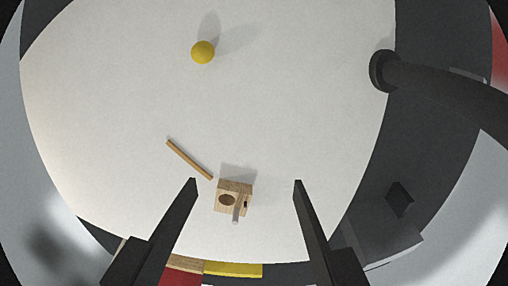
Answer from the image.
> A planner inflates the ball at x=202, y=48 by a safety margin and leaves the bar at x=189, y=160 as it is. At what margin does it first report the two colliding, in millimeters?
173 mm
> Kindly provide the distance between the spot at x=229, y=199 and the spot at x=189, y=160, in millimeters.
134 mm
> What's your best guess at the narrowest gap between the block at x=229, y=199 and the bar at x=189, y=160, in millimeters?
14 mm
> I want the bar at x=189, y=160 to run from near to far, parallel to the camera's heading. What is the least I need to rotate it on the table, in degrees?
44 deg
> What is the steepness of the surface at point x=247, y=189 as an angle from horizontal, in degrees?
89 deg
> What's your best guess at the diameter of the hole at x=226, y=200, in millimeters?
39 mm
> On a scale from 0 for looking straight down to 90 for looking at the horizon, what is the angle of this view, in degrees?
28 deg
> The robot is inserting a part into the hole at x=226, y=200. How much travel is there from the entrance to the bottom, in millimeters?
29 mm
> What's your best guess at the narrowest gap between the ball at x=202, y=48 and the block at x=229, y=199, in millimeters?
243 mm
